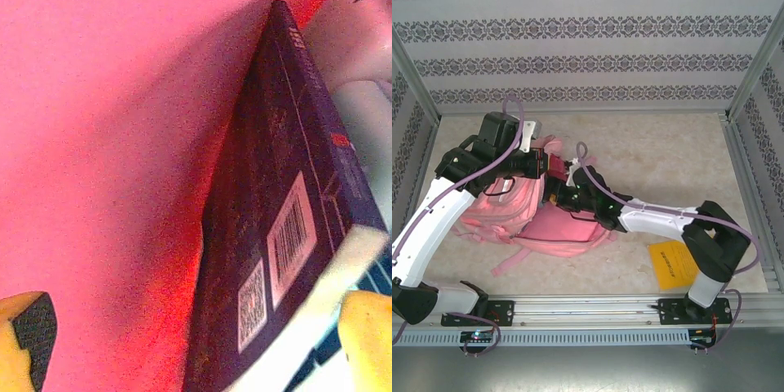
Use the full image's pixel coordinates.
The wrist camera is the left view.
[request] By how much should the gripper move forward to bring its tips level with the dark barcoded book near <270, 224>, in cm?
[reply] 3.6 cm.
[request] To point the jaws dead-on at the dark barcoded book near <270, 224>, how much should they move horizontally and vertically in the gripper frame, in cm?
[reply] Right by 2.5 cm, up by 0.1 cm.
